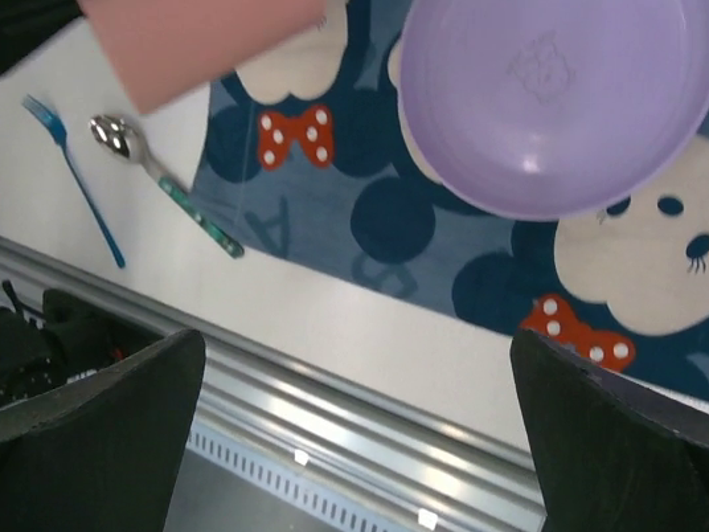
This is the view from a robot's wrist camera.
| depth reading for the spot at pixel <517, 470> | 41.4 centimetres |
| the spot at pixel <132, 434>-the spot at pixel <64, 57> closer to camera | the spot at pixel <132, 434> |
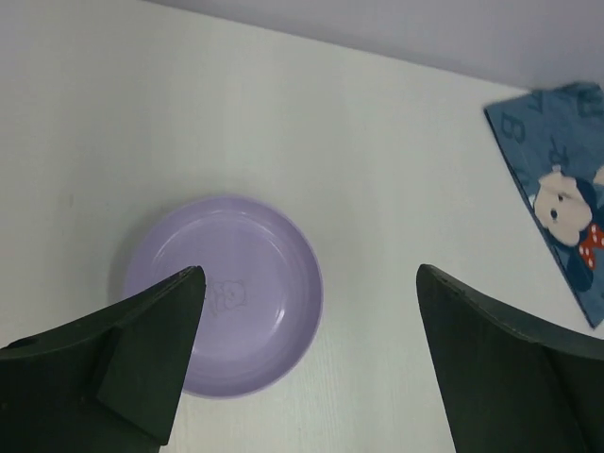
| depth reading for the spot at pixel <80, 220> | 34.8 centimetres |
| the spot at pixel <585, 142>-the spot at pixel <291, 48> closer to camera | the spot at pixel <291, 48> |
